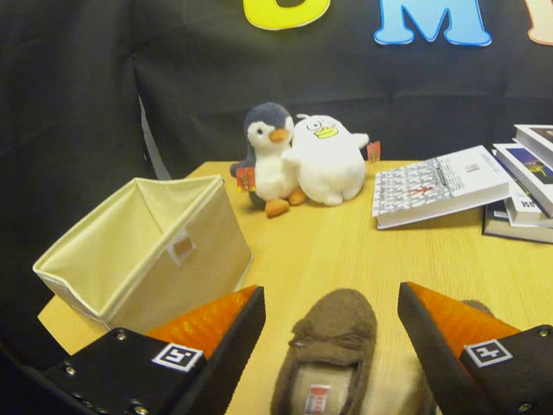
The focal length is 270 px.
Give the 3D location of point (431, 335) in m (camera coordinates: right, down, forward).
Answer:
(0.060, 0.064, 0.089)

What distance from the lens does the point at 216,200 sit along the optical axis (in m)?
0.342

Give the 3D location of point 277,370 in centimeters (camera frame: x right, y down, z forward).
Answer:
(-1.1, 22.2, 27.3)

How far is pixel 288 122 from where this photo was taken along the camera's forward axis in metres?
0.510

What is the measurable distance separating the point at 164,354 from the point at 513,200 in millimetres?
474

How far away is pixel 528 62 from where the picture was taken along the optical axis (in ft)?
1.366

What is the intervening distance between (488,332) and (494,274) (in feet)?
0.991

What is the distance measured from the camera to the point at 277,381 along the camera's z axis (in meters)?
0.255

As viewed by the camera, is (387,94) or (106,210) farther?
(387,94)

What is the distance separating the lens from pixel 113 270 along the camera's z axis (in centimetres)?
37.6

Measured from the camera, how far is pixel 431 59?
557mm

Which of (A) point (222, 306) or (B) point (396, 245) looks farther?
(B) point (396, 245)

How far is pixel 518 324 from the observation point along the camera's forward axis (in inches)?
8.01

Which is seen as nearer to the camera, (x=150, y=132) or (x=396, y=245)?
(x=396, y=245)

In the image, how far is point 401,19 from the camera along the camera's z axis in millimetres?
519

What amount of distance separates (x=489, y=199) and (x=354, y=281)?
0.860ft

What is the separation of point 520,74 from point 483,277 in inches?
27.58
